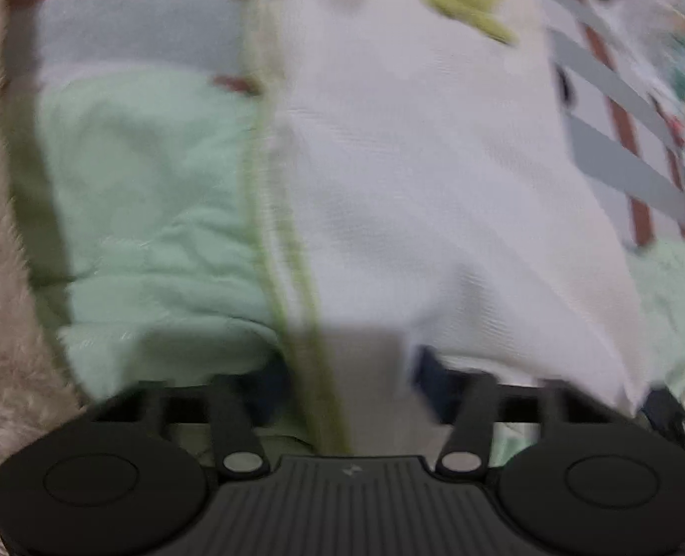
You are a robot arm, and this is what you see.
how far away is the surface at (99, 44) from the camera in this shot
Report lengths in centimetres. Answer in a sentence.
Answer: In this image, the depth of the surface at (99, 44) is roughly 14.0 cm.
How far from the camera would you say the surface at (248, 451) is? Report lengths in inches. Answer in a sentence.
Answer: The distance between the lens and the surface at (248, 451) is 2.5 in.
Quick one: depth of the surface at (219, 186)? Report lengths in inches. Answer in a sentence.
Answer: The camera is separated from the surface at (219, 186) by 5.3 in.
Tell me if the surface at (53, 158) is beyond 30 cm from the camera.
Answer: no
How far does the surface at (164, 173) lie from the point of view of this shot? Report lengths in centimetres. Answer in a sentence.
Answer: The distance between the lens and the surface at (164, 173) is 13.1 cm.
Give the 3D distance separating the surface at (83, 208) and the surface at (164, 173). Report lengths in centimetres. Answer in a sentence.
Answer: The surface at (83, 208) and the surface at (164, 173) are 3.8 cm apart.
